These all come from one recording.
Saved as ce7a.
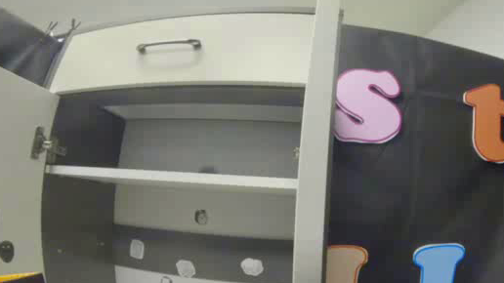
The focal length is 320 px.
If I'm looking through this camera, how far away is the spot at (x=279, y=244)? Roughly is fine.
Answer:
26 inches.
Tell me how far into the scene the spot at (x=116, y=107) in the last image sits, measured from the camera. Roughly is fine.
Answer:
27 inches.
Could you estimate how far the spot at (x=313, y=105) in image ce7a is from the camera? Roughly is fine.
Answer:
7 inches.
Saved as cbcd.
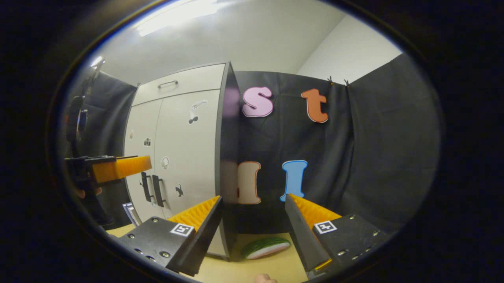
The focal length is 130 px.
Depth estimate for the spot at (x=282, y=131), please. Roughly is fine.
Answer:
28 inches.
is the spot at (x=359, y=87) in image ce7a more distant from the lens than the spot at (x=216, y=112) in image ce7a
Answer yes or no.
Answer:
Yes.
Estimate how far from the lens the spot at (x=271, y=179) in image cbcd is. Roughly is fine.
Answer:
28 inches.
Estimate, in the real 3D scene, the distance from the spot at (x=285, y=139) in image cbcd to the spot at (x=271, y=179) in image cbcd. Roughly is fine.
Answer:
11 inches.
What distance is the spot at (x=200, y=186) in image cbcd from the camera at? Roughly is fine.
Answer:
14 inches.
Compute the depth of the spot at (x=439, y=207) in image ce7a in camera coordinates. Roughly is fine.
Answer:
26 inches.
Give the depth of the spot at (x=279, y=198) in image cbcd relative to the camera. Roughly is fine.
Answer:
28 inches.
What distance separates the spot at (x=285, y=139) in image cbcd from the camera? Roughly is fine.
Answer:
28 inches.
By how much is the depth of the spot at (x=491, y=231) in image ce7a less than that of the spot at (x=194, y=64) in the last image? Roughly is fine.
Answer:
34 inches.
